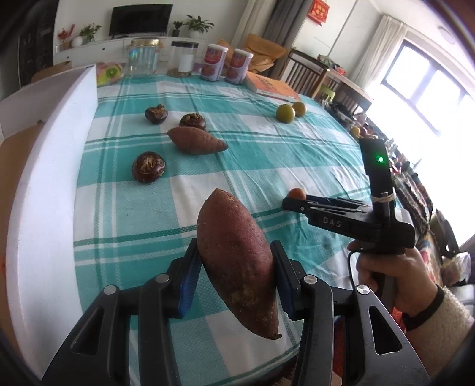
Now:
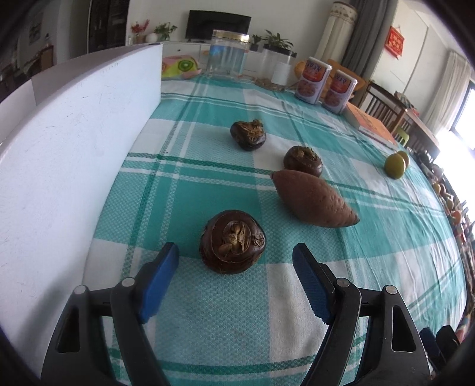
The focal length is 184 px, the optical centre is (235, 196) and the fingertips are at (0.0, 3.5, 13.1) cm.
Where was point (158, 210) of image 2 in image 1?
[109, 165]
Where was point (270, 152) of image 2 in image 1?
[171, 122]
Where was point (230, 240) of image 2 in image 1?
[144, 162]
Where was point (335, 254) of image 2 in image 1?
[214, 168]
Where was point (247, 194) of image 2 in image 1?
[156, 147]
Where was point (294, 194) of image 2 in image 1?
[178, 138]
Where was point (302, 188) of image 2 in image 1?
[182, 134]
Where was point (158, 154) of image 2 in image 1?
[104, 138]
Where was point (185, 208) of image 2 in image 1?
[124, 160]
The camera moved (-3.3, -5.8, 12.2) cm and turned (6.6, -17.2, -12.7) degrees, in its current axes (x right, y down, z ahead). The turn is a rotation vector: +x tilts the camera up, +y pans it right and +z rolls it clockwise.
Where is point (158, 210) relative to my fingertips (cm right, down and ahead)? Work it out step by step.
Same point in image 1: (109, 165)
Lens distortion: too large to triangulate
Estimated depth: about 13.6 cm
Right of the camera: about -6.1 cm
Down from the camera: about 1.1 cm
From the fingertips = (right, down, depth) - fingertips = (-6.1, 1.1, 13.6) - (0.0, 3.5, 13.1) = (-6.1, -2.4, 0.5) cm
Would the fingertips close on that exact spot? no
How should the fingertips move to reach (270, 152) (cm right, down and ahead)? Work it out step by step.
Same point in image 1: (171, 122)
Lens distortion: too large to triangulate
Estimated depth: about 21.3 cm
Right of the camera: about 4.2 cm
Down from the camera: about -5.2 cm
From the fingertips = (right, down, depth) - fingertips = (4.2, -5.2, 21.3) - (0.0, 3.5, 13.1) = (4.2, -8.7, 8.2) cm
Would the fingertips close on that exact spot? no
